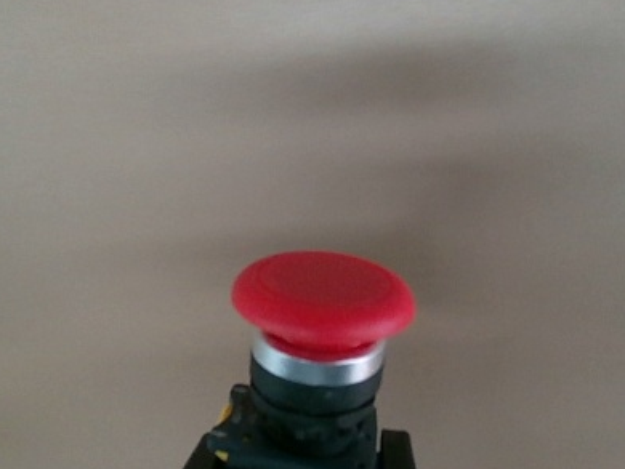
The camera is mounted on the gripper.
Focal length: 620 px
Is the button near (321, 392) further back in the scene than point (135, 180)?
No.

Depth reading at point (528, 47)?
29.7 centimeters.

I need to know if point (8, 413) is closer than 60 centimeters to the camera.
Yes.

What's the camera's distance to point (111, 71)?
32.8 centimeters.

